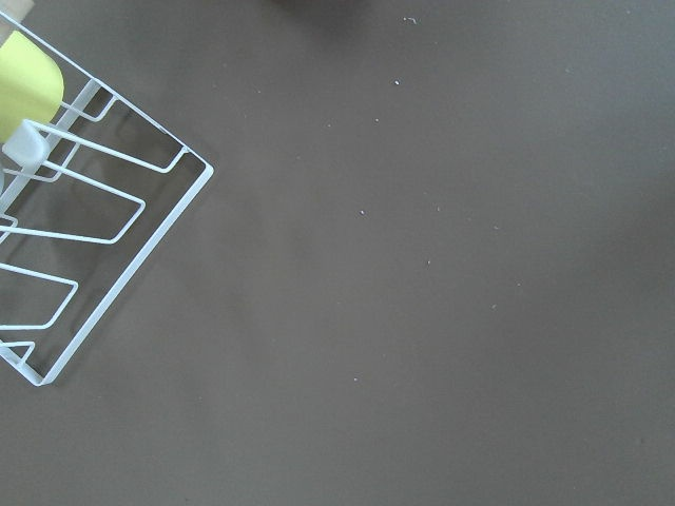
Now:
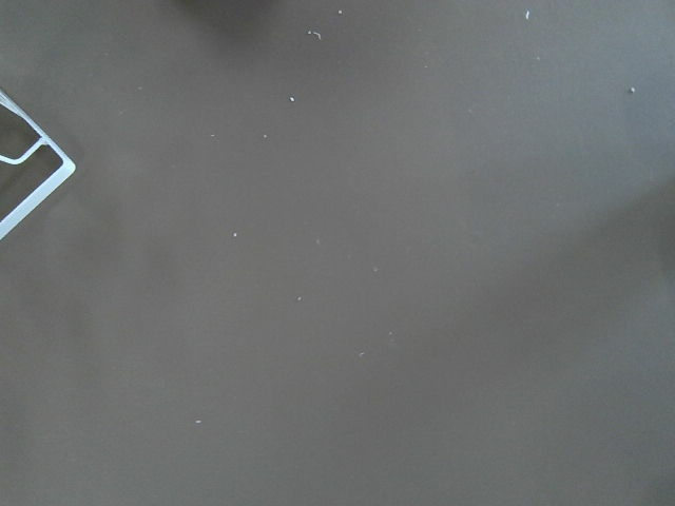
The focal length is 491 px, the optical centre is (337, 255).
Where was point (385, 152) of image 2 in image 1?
[490, 119]
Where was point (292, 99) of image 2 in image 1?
[397, 83]
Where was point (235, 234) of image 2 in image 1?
[362, 211]
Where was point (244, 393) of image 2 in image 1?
[389, 352]
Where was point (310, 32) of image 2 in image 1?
[405, 18]
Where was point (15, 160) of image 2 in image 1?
[164, 169]
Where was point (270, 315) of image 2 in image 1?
[403, 280]
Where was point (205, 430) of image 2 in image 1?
[359, 387]
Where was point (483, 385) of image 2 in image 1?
[611, 323]
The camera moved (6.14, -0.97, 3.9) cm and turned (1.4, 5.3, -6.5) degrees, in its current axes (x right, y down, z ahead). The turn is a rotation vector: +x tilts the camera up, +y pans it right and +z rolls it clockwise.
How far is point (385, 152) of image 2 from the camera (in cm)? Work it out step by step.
Same point in image 1: (490, 119)
Lens distortion: small
Without the rotation = (490, 119) rotated by (-1.4, -5.3, 6.5) degrees = (454, 150)
Parallax in x = 454 - 385 = 69 px
Pixels from centre = 454 - 337 = 117 px
Depth = (focal length * move right - pixels from centre * move ahead) / parallax = (491 * 6.14 - 117 * 3.9) / 69 = (3014.74 - 456.3) / 69 = 2558.44 / 69 = 37.1 cm
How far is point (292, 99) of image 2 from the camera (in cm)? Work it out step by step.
Same point in image 1: (397, 83)
Lens distortion: small
Without the rotation = (397, 83) rotated by (-1.4, -5.3, 6.5) degrees = (369, 103)
Parallax in x = 369 - 292 = 77 px
Pixels from centre = 369 - 337 = 32 px
Depth = (focal length * move right - pixels from centre * move ahead) / parallax = (491 * 6.14 - 32 * 3.9) / 77 = (3014.74 - 124.8) / 77 = 2889.94 / 77 = 37.5 cm
